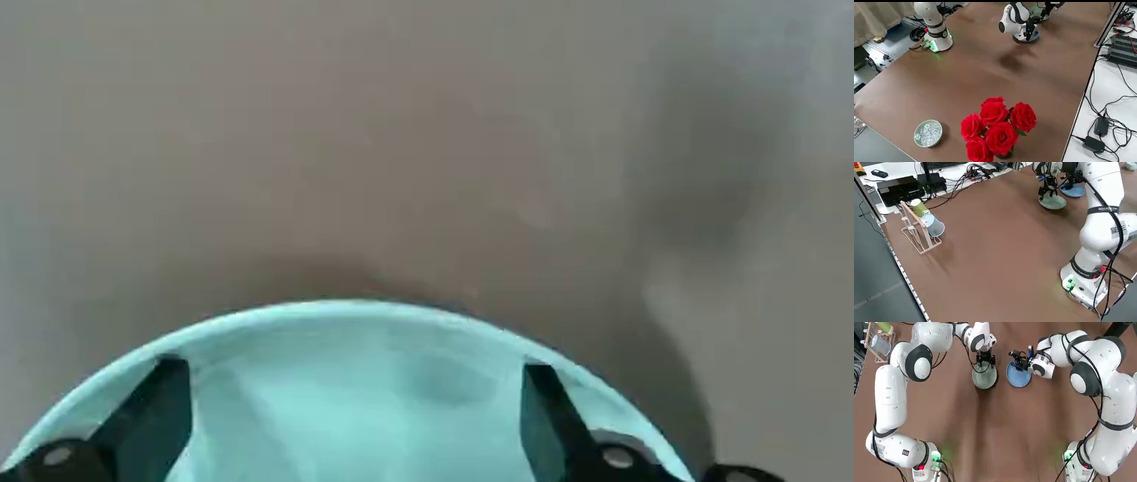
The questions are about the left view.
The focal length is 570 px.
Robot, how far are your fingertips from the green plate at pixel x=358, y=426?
Close to 16 millimetres.
